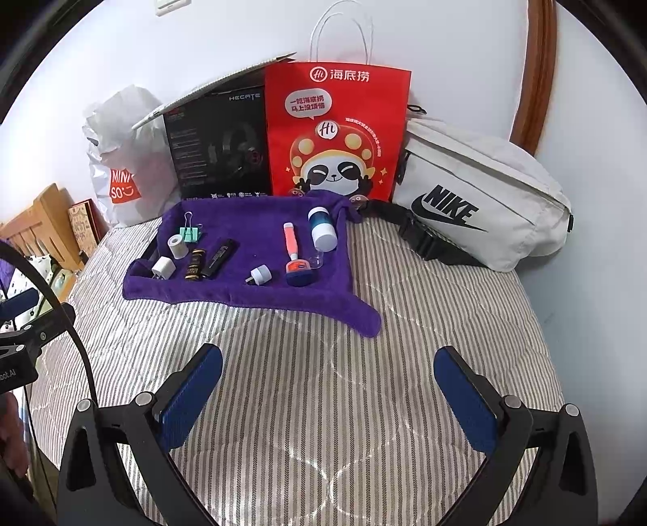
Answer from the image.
Operator: From this vantage point, how far off is the spot at (318, 142)? Measure in cm. Number only.
Robot: 37.4
Operator: Which has the larger distance to the camera, the spot at (301, 337) or the spot at (214, 412)?
Robot: spot at (301, 337)
Operator: Is the spot at (186, 317) at a shallower depth than the spot at (197, 239)?
Robot: yes
Operator: Find the distance between the spot at (318, 142) and the spot at (253, 256). Measure in cm. Number only.
Robot: 21.7
Operator: camera to the spot at (156, 168) distance pls
Measure in cm. Number only.
Robot: 37.6
